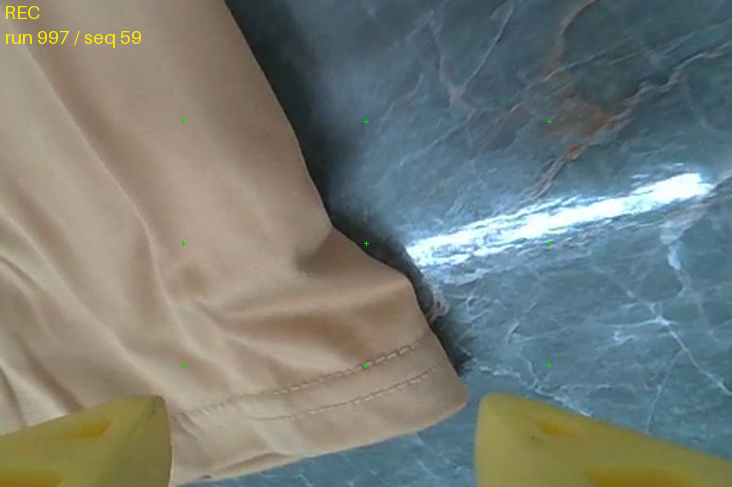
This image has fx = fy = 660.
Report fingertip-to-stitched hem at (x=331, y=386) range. 61 mm
